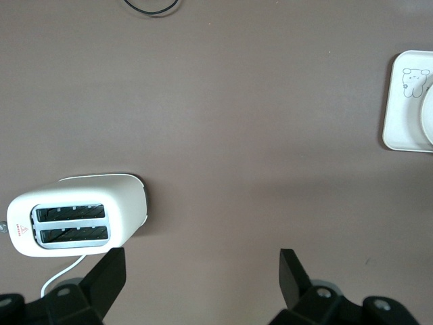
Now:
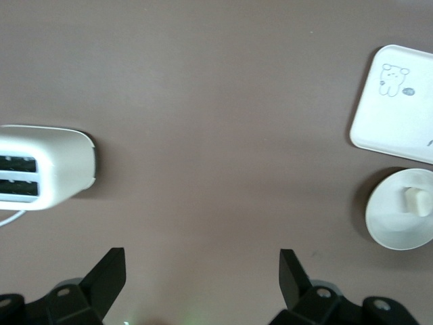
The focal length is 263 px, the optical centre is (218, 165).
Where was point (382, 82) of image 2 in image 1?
[405, 86]
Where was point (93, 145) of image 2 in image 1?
[143, 185]
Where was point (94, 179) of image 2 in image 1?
[147, 217]
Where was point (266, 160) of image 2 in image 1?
[305, 176]
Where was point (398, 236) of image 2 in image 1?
out of view
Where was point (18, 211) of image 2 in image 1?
[80, 256]
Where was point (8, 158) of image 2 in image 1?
[74, 207]
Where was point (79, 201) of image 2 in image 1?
[136, 239]
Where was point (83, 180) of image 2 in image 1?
[139, 218]
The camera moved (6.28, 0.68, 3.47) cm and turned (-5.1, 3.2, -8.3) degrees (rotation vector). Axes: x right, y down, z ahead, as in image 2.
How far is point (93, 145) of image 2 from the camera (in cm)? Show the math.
In image 1: (143, 185)
Lens distortion: small
Corrected for the turn = (143, 185) rotated by (5.1, -3.2, 8.3) degrees = (127, 149)
Disparity in x = 127 - 93 = 34 px
Pixels from centre = 127 - 218 = -91 px
Depth = (focal length × move right - pixels from centre × move ahead) / disparity = (263 × 6.28 - (-91) × 3.47) / 34 = (1651.64 - (-315.77)) / 34 = 1967.41 / 34 = 57.9 cm
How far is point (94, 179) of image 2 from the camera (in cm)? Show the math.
In image 1: (147, 217)
Lens distortion: small
Corrected for the turn = (147, 217) rotated by (5.1, -3.2, 8.3) degrees = (127, 182)
Disparity in x = 127 - 94 = 33 px
Pixels from centre = 127 - 218 = -91 px
Depth = (focal length × move right - pixels from centre × move ahead) / disparity = (263 × 6.28 - (-91) × 3.47) / 33 = (1651.64 - (-315.77)) / 33 = 1967.41 / 33 = 59.6 cm
